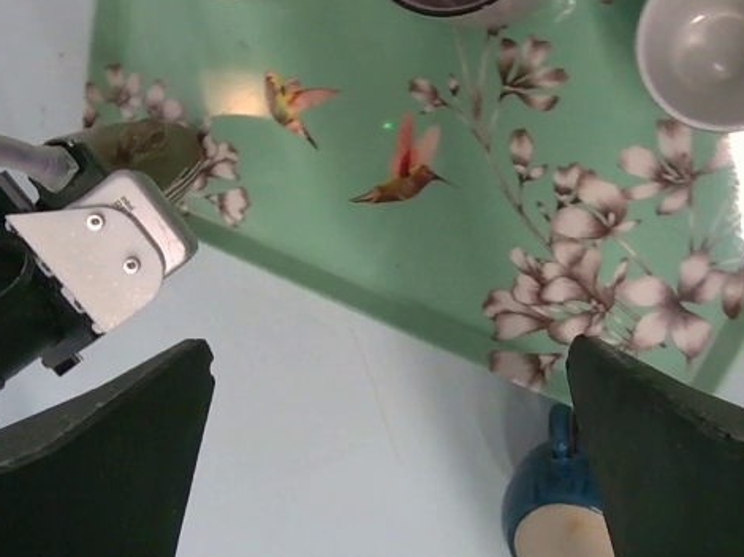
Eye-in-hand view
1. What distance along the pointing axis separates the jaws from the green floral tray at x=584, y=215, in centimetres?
16.4 centimetres more.
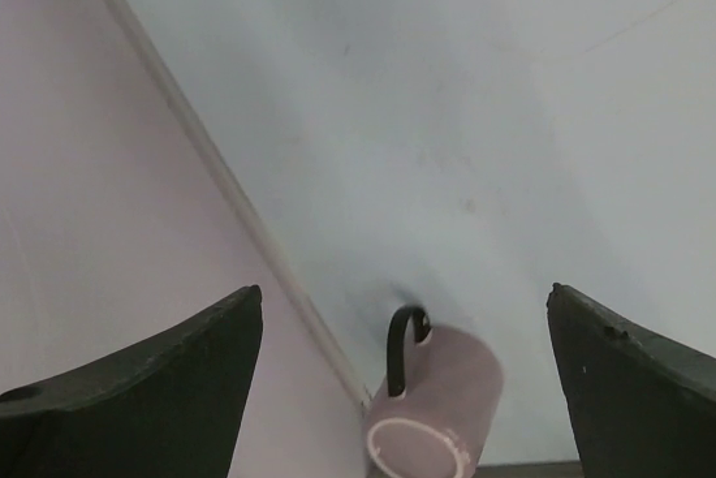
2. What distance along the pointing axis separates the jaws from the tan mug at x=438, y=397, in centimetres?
5.1 centimetres more.
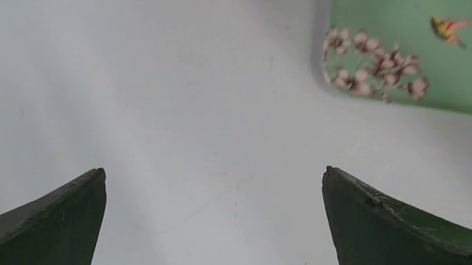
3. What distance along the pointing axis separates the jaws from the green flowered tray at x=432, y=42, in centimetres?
29.5 centimetres more.
